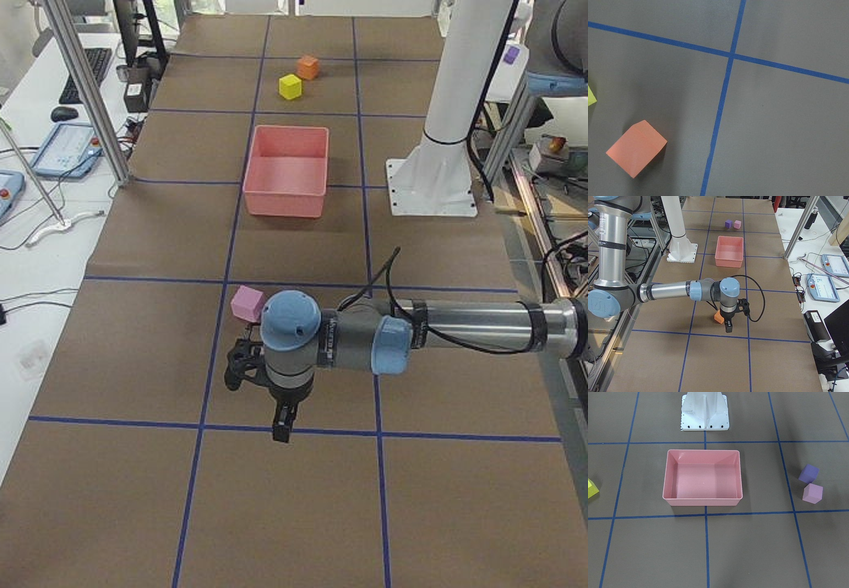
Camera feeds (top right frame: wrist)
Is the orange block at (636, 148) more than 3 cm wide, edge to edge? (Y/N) Y
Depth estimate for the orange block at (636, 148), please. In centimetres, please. 27.3 cm
